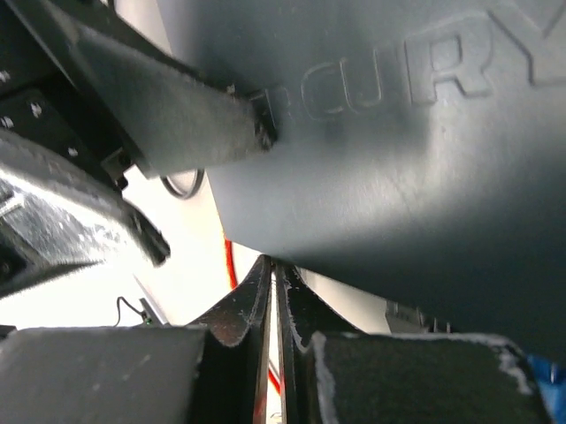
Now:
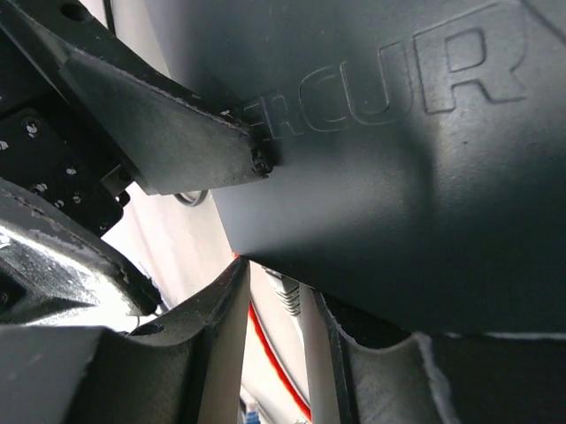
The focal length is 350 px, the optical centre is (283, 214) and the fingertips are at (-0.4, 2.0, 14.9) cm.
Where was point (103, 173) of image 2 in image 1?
[104, 156]
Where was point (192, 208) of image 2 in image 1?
[184, 201]
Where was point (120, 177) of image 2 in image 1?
[120, 161]
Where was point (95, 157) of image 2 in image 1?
[97, 140]
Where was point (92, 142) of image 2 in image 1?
[94, 125]
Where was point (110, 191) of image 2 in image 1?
[110, 174]
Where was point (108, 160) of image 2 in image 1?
[110, 143]
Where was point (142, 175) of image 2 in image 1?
[144, 156]
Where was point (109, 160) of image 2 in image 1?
[111, 143]
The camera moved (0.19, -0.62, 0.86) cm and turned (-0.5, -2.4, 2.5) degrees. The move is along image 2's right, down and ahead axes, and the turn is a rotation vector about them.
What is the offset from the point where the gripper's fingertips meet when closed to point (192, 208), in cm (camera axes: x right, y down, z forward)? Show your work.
Match in image 1: (184, 201)
Lens distortion: small
Corrected for the turn = (184, 201) rotated by (0.5, 2.4, -2.5) degrees = (199, 202)
Parallax in x = 199 − 192 = 7 px, too small to triangulate
Depth by eye ≈ 27.0 cm
Right of the camera = (x − centre x) × depth ÷ focal length = (192 − 283) × 27.0 ÷ 350 = -7.0 cm
Down from the camera = (y − centre y) × depth ÷ focal length = (208 − 214) × 27.0 ÷ 350 = -0.5 cm
From the fingertips = (right, down, depth) − fingertips = (-7.0, -0.5, 27.0) − (-0.4, 2.0, 14.9) = (-6.6, -2.5, 12.1) cm
Between the fingers? no
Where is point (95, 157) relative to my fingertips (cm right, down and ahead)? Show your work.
Match in image 1: (97, 140)
Lens distortion: small
Corrected for the turn = (97, 140) rotated by (0.5, 2.4, -2.5) degrees = (112, 146)
Parallax in x = 112 − 95 = 17 px
Pixels from centre = 112 − 283 = -171 px
Depth = (focal length × move right − pixels from centre × move ahead) ÷ parallax = (350 × 0.19 − (-171) × 0.86) ÷ 17 = (66.5 − (-147.06)) ÷ 17 = 213.56 ÷ 17 = 12.6 cm
Right of the camera = (x − centre x) × depth ÷ focal length = (95 − 283) × 12.6 ÷ 350 = -6.8 cm
Down from the camera = (y − centre y) × depth ÷ focal length = (157 − 214) × 12.6 ÷ 350 = -2.1 cm
From the fingertips = (right, down, depth) − fingertips = (-6.8, -2.1, 12.6) − (-0.4, 2.0, 14.9) = (-6.4, -4.1, -2.3) cm
Between the fingers? no
